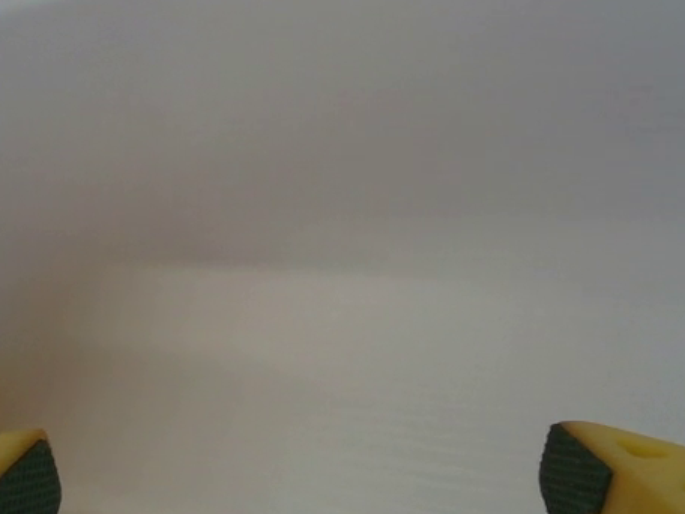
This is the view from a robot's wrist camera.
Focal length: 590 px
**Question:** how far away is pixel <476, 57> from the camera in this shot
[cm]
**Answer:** 21 centimetres

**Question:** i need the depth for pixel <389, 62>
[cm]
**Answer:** 22 centimetres

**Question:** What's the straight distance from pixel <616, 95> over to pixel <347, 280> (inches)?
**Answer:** 4 inches

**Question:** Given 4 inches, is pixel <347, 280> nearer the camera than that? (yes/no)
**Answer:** no

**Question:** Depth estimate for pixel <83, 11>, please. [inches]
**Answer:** 11 inches

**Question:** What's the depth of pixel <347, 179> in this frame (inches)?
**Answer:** 9 inches

